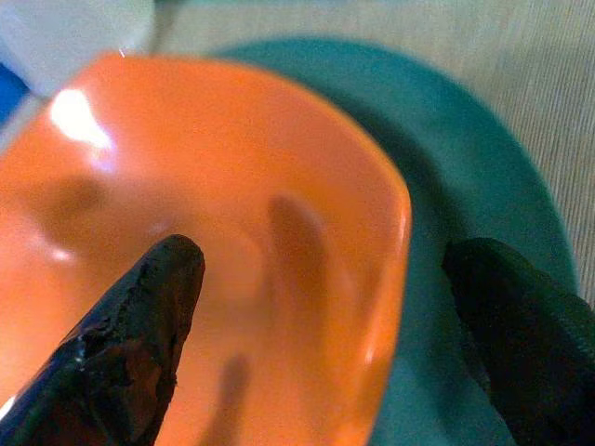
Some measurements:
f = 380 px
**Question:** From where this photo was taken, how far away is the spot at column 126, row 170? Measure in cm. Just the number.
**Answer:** 16.8

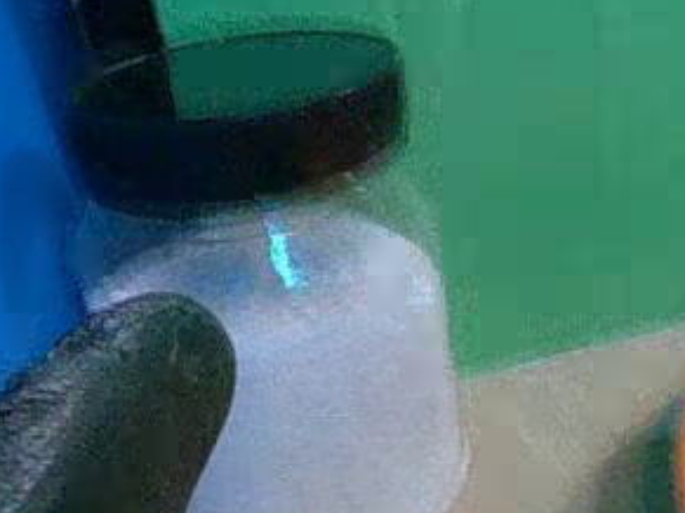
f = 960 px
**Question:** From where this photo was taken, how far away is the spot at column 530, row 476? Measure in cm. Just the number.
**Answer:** 33.4

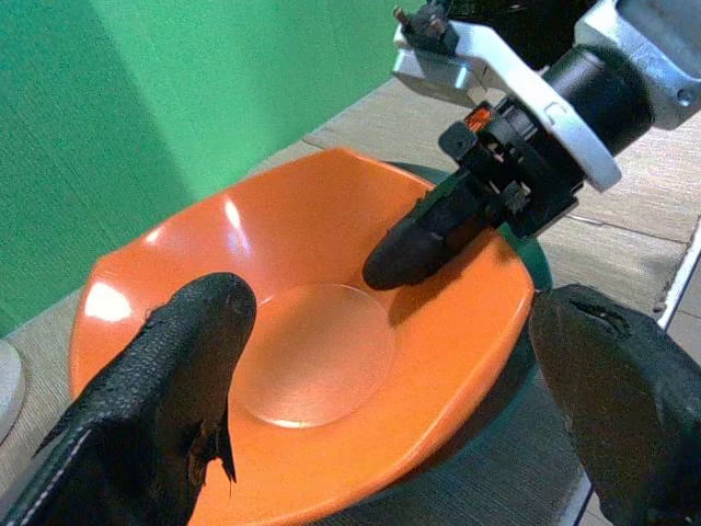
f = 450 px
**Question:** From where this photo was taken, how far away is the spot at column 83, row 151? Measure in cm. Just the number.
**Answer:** 30.8

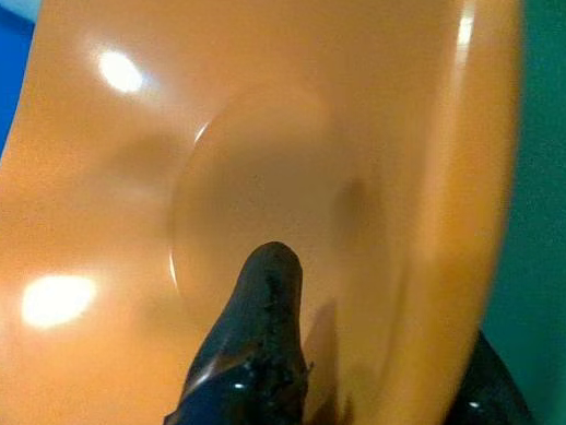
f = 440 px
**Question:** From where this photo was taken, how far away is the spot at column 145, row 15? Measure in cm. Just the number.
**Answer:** 17.5

